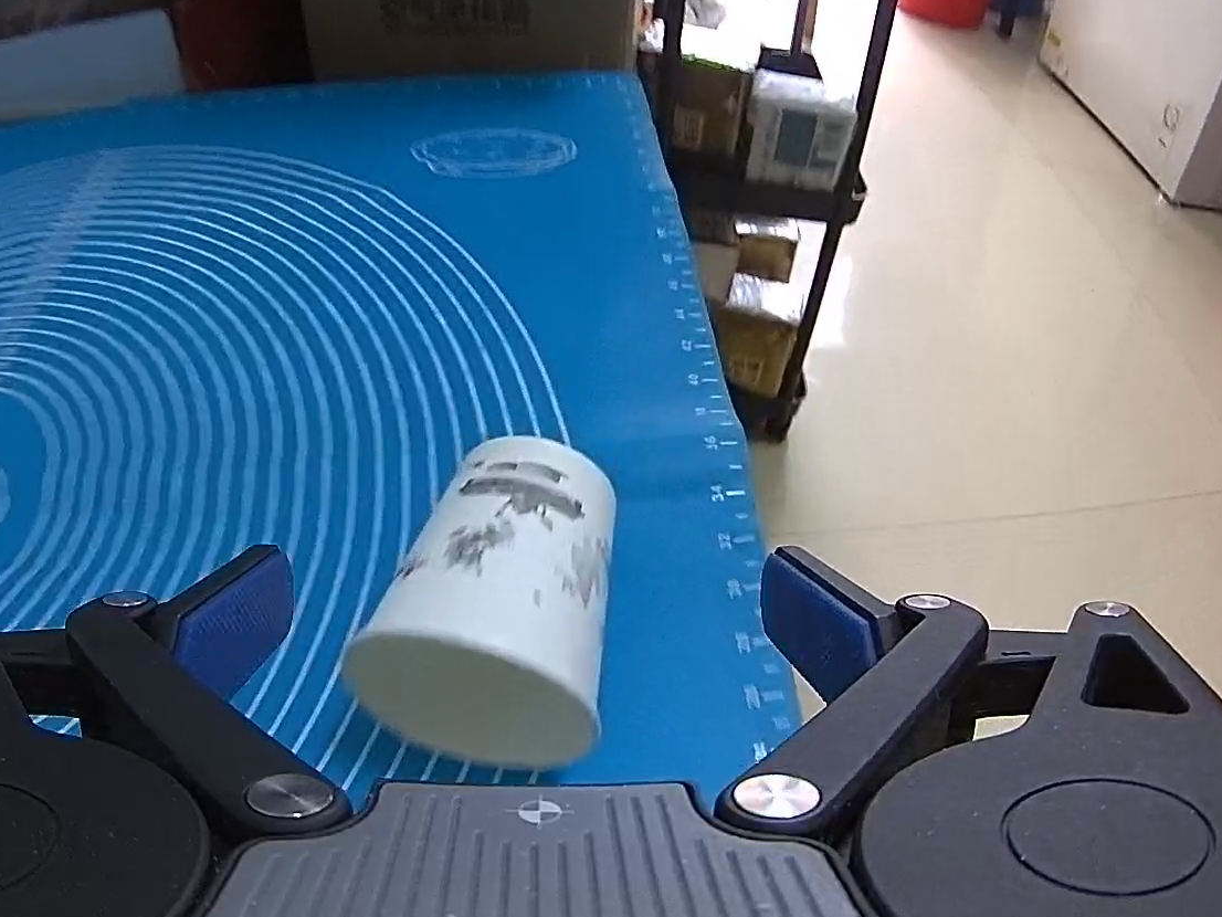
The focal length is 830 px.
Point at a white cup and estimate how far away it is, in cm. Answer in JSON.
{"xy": [493, 602], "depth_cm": 18.7}
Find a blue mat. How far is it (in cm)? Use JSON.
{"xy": [275, 298], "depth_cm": 36.0}
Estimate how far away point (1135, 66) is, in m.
1.336
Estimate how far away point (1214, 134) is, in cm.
115.0
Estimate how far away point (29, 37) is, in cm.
46.7
